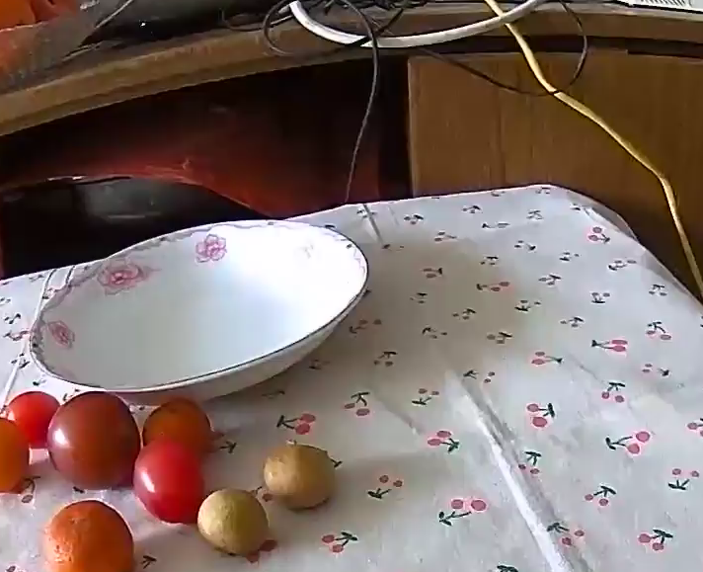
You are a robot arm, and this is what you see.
Determine whether the spot at pixel (176,216) is positioned farther from the camera than the spot at pixel (620,262). Reply YES or NO.
YES
Is it the case that the spot at pixel (330,241) is closer to the camera than the spot at pixel (57,371)? Reply YES or NO.
NO
Work out how far the spot at pixel (500,52) is from the camera's viewpoint.
487 mm
Estimate the distance between the camera and the spot at pixel (653,132).
495 mm
Estimate depth: the spot at pixel (287,507).
271 mm
What is the Euclidean distance between the spot at pixel (500,52) and the spot at pixel (653,132)?
124 mm
Now find how far the spot at pixel (287,507) is from the spot at pixel (176,216).
383 mm
